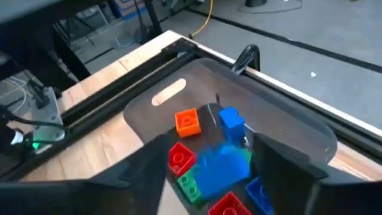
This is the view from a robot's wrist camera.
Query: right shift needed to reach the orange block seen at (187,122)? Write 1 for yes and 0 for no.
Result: 0
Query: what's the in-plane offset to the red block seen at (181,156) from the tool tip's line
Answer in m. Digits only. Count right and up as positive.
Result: [-0.027, -0.084]
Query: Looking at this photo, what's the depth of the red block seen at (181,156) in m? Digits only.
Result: 0.238
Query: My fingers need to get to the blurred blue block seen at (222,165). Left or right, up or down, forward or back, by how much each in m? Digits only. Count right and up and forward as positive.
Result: [0.020, -0.077, 0.080]
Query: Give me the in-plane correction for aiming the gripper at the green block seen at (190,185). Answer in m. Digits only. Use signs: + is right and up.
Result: [-0.015, -0.093]
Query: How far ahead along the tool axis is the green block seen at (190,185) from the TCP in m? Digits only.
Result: 0.067
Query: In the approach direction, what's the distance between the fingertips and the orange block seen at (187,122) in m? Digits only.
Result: 0.154
